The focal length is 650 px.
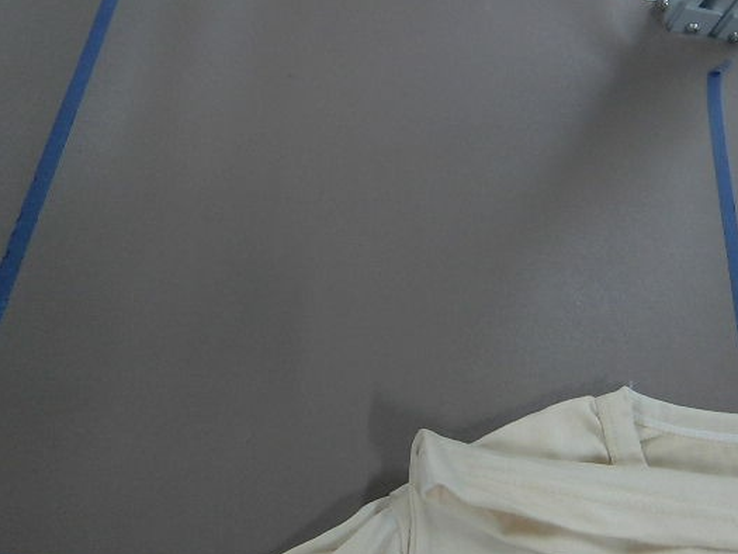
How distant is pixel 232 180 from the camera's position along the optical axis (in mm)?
368

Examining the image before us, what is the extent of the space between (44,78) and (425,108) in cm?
22.5

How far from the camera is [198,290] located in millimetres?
340

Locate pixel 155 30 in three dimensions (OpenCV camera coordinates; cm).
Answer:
(-13.2, -15.3, 40.3)

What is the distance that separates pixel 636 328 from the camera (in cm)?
35.9

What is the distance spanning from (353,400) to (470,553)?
8.9cm

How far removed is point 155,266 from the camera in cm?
34.3

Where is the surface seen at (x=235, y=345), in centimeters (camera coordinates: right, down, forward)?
(-6.7, 3.4, 33.1)

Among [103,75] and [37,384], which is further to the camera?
[103,75]

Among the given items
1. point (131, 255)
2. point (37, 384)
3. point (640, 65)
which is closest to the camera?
point (37, 384)

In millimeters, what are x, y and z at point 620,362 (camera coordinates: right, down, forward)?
(135, 46, 350)

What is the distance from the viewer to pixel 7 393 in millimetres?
310

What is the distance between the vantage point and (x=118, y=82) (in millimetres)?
385

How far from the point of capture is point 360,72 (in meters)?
0.408

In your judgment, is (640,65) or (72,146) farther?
(640,65)

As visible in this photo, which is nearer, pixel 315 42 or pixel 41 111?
pixel 41 111

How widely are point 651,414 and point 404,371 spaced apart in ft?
0.429

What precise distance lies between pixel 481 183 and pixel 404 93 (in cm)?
7.7

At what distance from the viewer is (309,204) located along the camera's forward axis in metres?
0.368

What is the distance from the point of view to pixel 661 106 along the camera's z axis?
424mm

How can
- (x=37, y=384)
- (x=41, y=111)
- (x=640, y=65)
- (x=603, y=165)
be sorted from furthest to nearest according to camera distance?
(x=640, y=65) → (x=603, y=165) → (x=41, y=111) → (x=37, y=384)

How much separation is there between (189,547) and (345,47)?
0.300 m

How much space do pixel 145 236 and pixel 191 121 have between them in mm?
77
